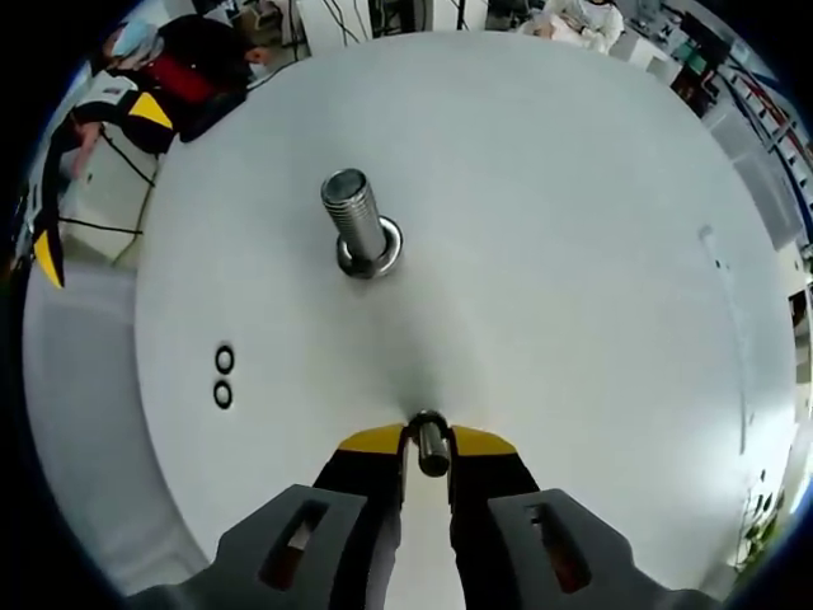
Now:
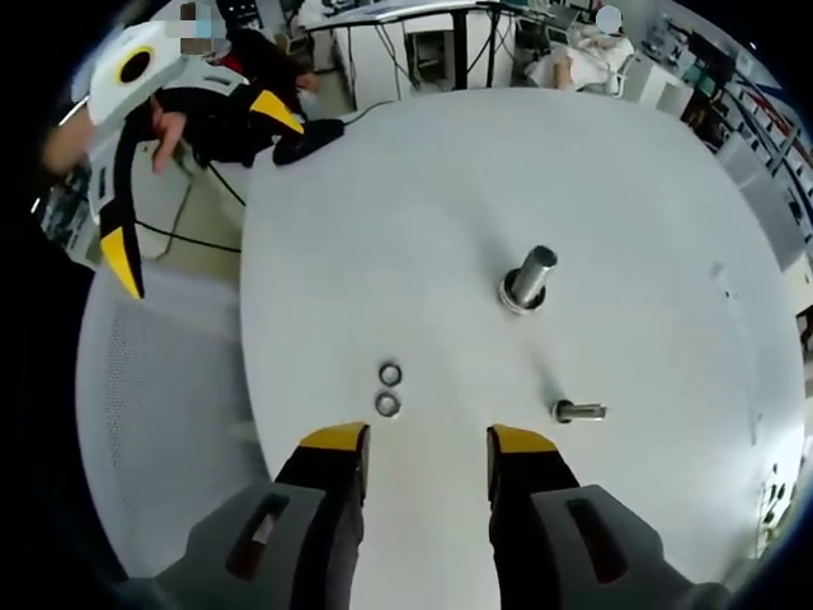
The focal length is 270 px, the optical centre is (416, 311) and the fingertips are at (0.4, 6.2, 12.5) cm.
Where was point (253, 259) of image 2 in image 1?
[152, 243]
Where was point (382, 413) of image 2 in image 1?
[219, 403]
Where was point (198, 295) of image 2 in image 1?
[107, 282]
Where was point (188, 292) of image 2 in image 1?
[97, 283]
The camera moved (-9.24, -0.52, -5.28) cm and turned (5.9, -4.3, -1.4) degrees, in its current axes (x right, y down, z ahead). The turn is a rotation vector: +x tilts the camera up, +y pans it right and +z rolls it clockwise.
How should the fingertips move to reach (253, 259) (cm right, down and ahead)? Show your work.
In image 1: (152, 243)
Lens distortion: too large to triangulate
Estimated depth ≈ 25.5 cm
Right of the camera ≈ -17.9 cm
Down from the camera ≈ -5.7 cm
Offset = (right, down, depth) − fingertips = (-17.9, -5.7, 25.5) − (0.4, 6.2, 12.5) = (-18.3, -11.9, 13.0) cm
Is that point where the fingertips would close? no
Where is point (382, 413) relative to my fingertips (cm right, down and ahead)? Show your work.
In image 1: (219, 403)
Lens distortion: too large to triangulate
Estimated depth ≈ 19.1 cm
Right of the camera ≈ -2.5 cm
Down from the camera ≈ 7.6 cm
Offset = (right, down, depth) − fingertips = (-2.5, 7.6, 19.1) − (0.4, 6.2, 12.5) = (-2.9, 1.4, 6.6) cm
Is that point where the fingertips would close? no
